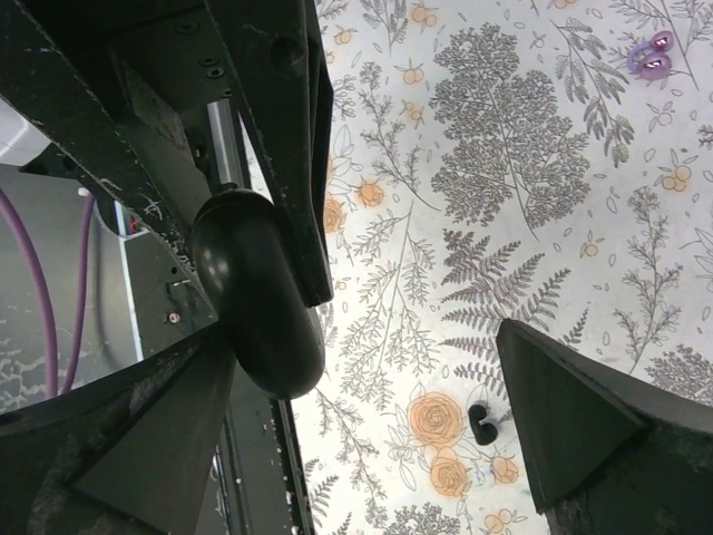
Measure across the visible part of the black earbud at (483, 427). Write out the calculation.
Physical size: about 2.6 cm
Endpoints: (474, 404), (489, 442)
Apparent size = sqrt((489 - 474)^2 + (442 - 404)^2) = 41 px
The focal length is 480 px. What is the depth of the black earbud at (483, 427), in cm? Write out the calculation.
Distance from the camera = focal length * physical size / apparent size = 480 * 2.6 / 41 = 30.4 cm
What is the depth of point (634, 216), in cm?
31.1
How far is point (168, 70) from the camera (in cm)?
14.3
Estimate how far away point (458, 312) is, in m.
0.34
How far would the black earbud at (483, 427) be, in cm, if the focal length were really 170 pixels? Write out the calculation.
Distance from the camera = focal length * physical size / apparent size = 170 * 2.6 / 41 = 10.8 cm
